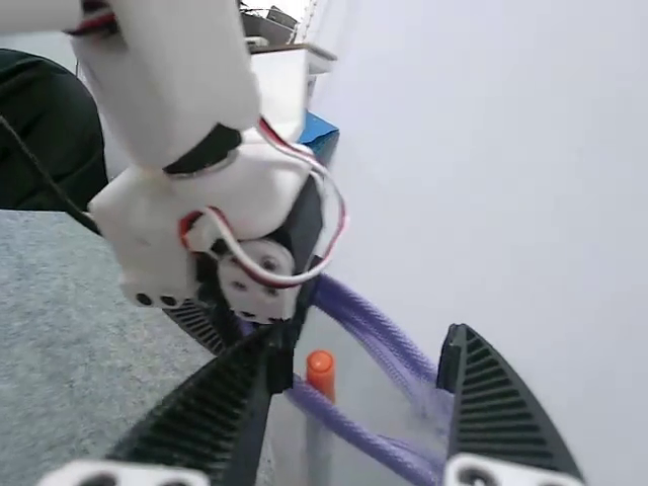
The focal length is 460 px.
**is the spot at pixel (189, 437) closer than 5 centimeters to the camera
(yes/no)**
No

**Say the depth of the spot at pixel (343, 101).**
About 60.1 centimeters

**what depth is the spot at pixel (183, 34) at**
About 10.5 centimeters

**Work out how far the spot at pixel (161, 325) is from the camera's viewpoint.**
About 41.2 centimeters

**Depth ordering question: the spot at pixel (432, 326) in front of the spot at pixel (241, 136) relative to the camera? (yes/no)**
No

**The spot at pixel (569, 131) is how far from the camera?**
About 43.7 centimeters

